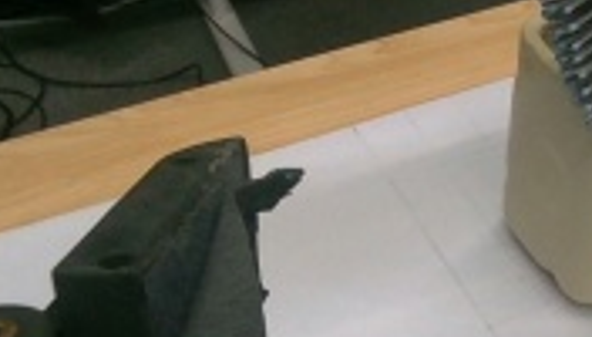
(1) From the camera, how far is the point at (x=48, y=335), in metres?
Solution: Approximately 0.078 metres.
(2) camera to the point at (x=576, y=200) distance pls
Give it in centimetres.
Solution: About 26.5 centimetres.
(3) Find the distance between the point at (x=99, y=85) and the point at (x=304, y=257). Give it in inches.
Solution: The distance is about 53.8 inches.
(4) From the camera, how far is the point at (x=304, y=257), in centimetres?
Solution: About 34.7 centimetres.
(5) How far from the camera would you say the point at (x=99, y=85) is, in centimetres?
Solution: It's about 163.9 centimetres away.
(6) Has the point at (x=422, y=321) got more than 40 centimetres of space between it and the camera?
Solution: No.
